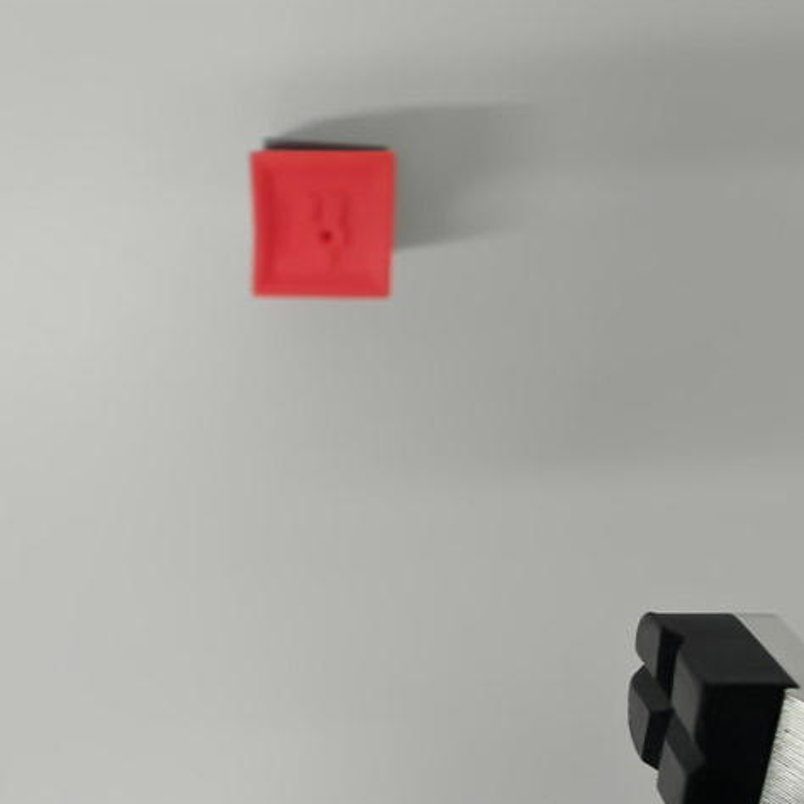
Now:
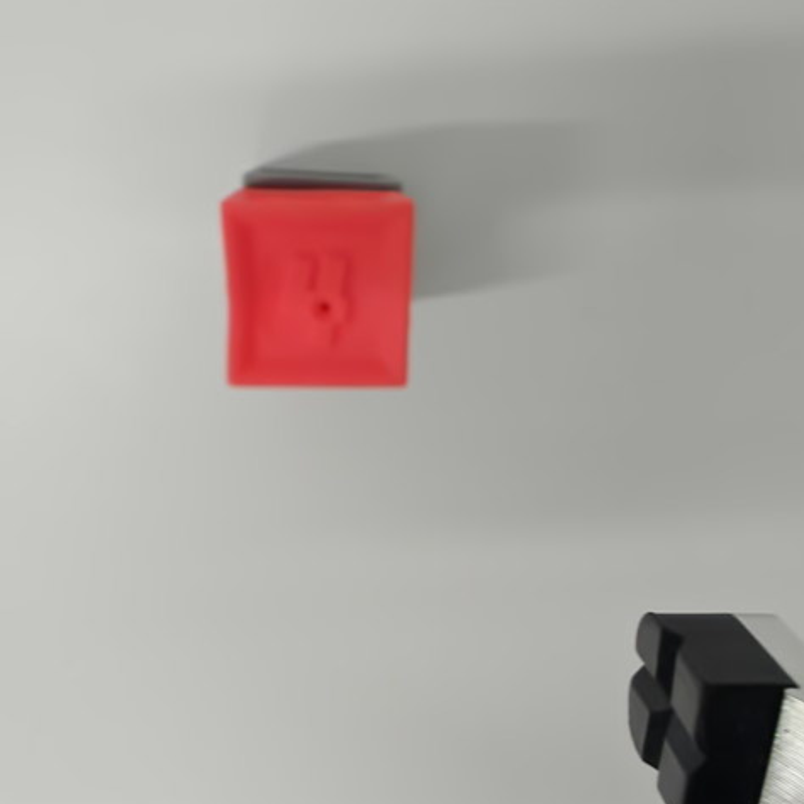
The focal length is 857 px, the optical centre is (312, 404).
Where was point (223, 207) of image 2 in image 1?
[251, 157]
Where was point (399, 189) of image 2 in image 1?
[384, 148]
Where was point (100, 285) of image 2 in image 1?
[144, 235]
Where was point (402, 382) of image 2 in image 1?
[387, 294]
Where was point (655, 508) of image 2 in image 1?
[598, 423]
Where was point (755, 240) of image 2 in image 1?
[676, 199]
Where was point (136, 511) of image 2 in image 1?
[170, 424]
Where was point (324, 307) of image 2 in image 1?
[327, 235]
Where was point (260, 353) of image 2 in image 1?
[277, 270]
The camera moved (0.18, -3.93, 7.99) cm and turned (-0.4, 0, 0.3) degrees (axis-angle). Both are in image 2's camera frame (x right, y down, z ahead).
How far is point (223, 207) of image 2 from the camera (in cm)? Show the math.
In image 1: (251, 157)
Lens distortion: small
With the camera's turn undone = (251, 157) rotated by (0.4, 0, -0.3) degrees = (250, 151)
Disparity in y = 151 - 207 = -56 px
Pixels from centre = 151 - 404 = -253 px
Depth = (focal length * move down - pixels from centre * move ahead) / disparity = (857 * (-3.93) - (-253) * 7.99) / (-56) = (-3368.01 - (-2021.47)) / (-56) = -1346.54 / (-56) = 24.0 cm
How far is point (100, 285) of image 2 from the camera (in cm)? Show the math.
In image 1: (144, 235)
Lens distortion: small
With the camera's turn undone = (144, 235) rotated by (0.4, 0, -0.3) degrees = (143, 230)
Disparity in y = 230 - 285 = -55 px
Pixels from centre = 230 - 404 = -174 px
Depth = (focal length * move down - pixels from centre * move ahead) / disparity = (857 * (-3.93) - (-174) * 7.99) / (-55) = (-3368.01 - (-1390.26)) / (-55) = -1977.75 / (-55) = 36.0 cm
